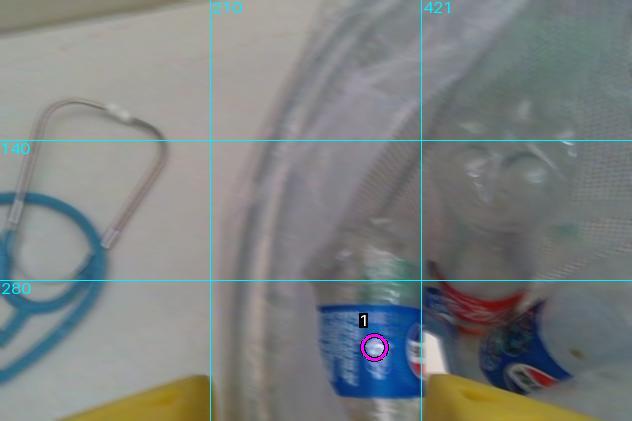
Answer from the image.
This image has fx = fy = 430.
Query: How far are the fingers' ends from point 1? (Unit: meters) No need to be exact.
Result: 0.11
